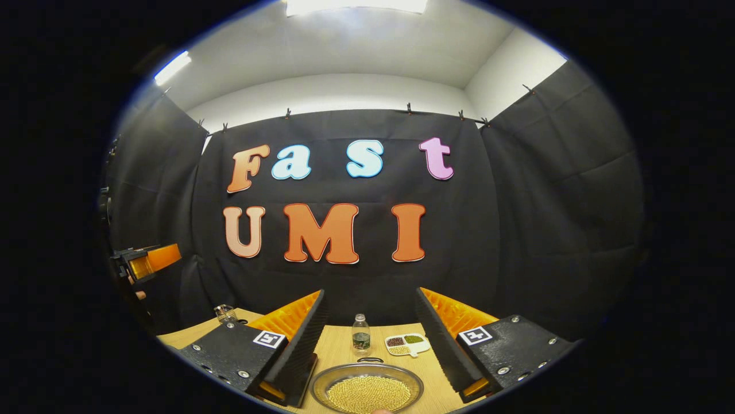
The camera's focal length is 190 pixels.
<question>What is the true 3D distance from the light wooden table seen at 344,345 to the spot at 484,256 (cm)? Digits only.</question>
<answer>83.8</answer>
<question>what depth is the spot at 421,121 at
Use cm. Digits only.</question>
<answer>104.7</answer>
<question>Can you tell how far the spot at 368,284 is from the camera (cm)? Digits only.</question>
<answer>81.2</answer>
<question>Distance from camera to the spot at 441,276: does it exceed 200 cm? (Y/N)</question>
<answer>N</answer>
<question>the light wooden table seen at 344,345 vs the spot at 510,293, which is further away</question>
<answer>spot at 510,293</answer>
